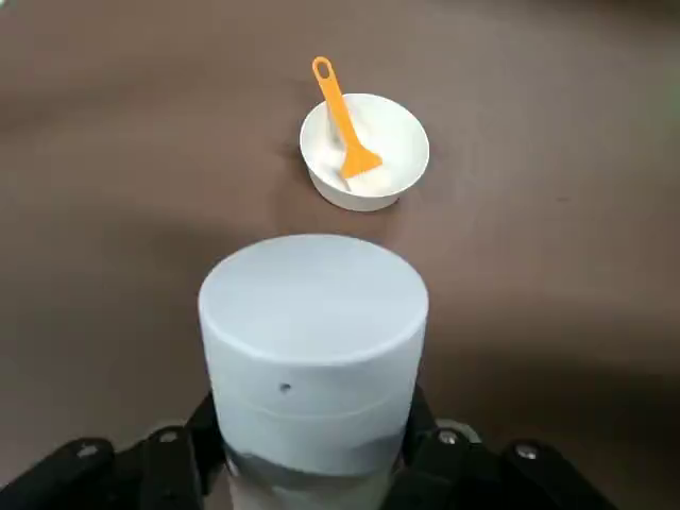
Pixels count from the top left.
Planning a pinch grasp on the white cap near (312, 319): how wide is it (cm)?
I'd say 5.1 cm.

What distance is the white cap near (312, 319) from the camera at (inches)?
Around 3.6 in.

